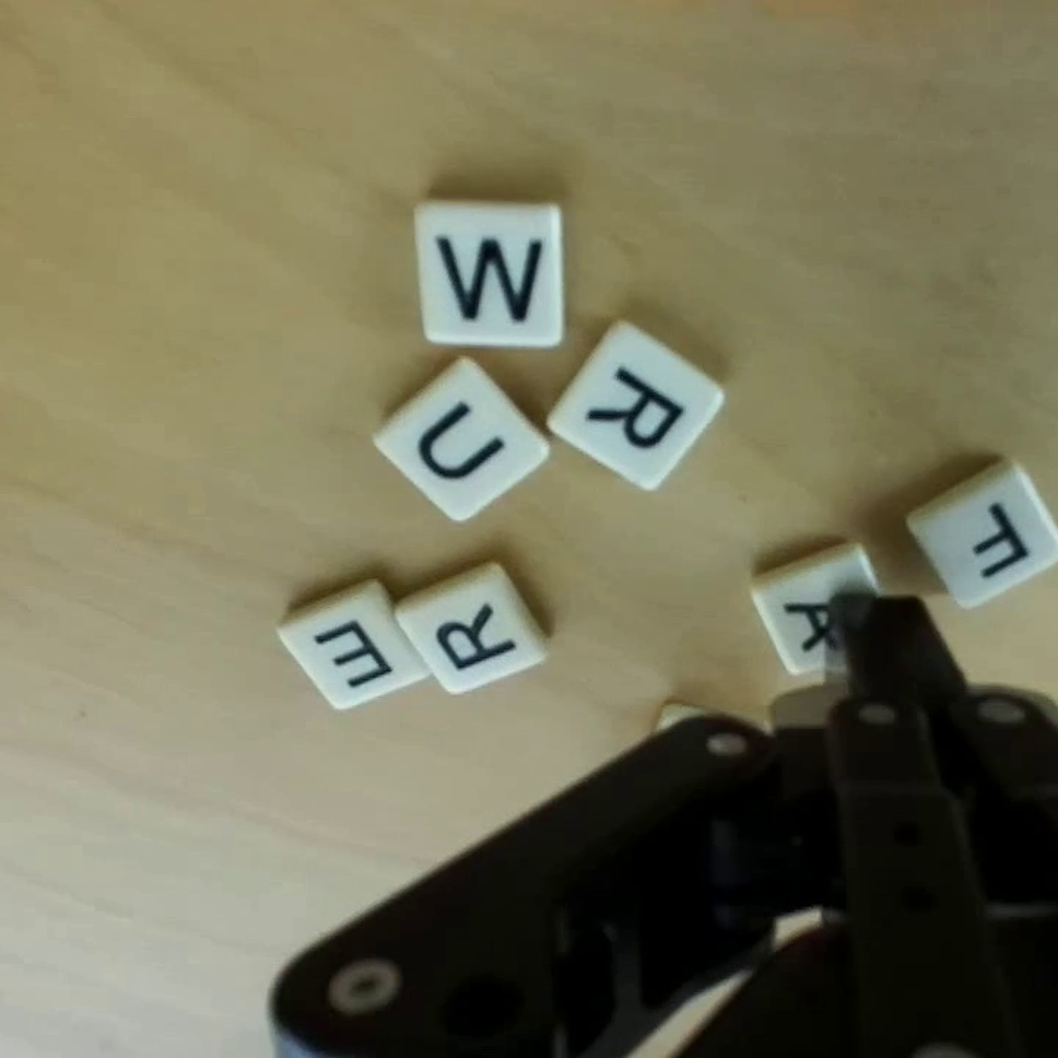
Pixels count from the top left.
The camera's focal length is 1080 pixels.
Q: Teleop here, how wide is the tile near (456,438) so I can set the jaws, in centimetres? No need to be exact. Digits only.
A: 2
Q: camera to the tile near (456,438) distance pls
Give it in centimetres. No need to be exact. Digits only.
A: 15
